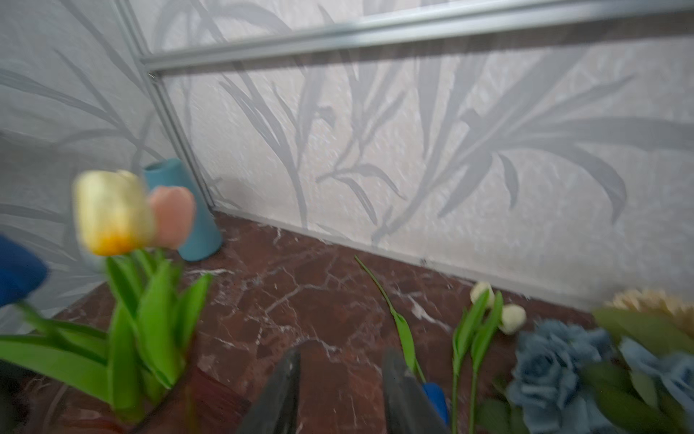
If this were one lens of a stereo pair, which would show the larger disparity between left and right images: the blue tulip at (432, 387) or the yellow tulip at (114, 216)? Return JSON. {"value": "the yellow tulip"}
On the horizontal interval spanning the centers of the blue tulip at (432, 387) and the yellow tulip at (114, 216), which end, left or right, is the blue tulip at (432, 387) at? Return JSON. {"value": "right"}
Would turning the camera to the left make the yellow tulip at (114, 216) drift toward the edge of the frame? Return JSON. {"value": "no"}
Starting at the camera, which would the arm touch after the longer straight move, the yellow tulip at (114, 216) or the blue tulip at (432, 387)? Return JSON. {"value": "the blue tulip"}
